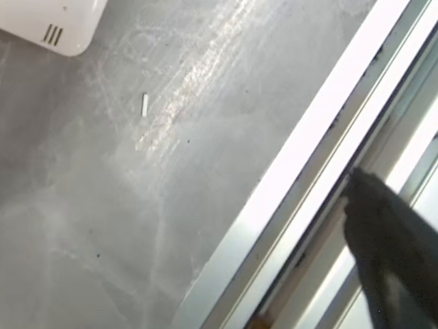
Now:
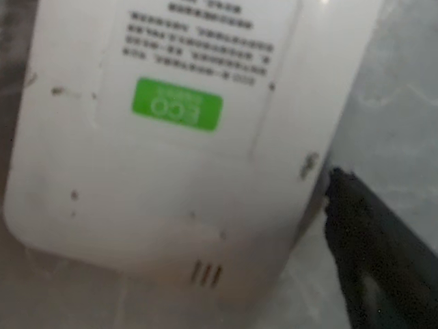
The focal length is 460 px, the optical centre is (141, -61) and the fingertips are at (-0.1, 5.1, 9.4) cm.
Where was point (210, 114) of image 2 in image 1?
out of view
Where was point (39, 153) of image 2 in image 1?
out of view
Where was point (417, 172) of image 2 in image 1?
[168, 20]
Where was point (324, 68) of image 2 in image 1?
out of view
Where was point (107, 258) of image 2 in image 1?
[2, 20]
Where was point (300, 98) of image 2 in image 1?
out of view
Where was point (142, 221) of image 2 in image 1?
out of view
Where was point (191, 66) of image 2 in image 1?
out of view
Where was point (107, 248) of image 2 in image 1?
[3, 13]
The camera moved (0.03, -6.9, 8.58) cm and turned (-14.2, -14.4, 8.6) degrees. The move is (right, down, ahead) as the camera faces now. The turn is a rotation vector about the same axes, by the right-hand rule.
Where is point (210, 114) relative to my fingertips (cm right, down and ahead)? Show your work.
Match in image 1: out of view, so can't triangulate
Depth by eye ≈ 8.1 cm
Right of the camera ≈ 1.2 cm
Down from the camera ≈ 2.9 cm
Offset = (right, down, depth) − fingertips = (1.2, 2.9, 8.1) − (-0.1, 5.1, 9.4) = (1.3, -2.2, -1.3) cm
If I closed now, would that point be between the fingertips? no
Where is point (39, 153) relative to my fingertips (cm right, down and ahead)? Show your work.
Match in image 1: out of view, so can't triangulate
Depth by eye ≈ 8.4 cm
Right of the camera ≈ -1.9 cm
Down from the camera ≈ 3.7 cm
Offset = (right, down, depth) − fingertips = (-1.9, 3.7, 8.4) − (-0.1, 5.1, 9.4) = (-1.8, -1.4, -1.0) cm
If I closed now, would that point be between the fingertips? maybe
